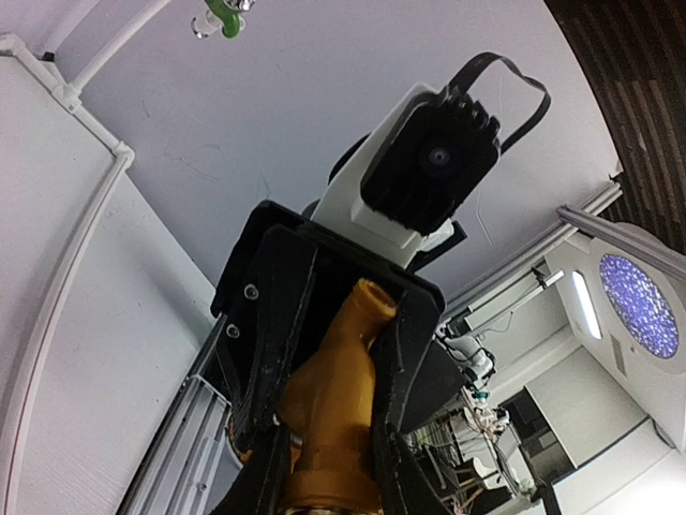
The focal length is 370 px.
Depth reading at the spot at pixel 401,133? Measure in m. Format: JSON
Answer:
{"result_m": 0.12}
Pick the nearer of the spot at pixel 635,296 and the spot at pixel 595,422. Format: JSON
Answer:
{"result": "spot at pixel 635,296"}
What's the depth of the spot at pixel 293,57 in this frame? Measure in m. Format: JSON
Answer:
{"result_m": 0.65}
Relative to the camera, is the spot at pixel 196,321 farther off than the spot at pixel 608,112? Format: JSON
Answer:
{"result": false}
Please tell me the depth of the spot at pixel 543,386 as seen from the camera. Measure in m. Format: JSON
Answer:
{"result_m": 4.55}
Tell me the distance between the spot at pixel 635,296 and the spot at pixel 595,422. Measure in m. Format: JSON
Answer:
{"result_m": 2.63}
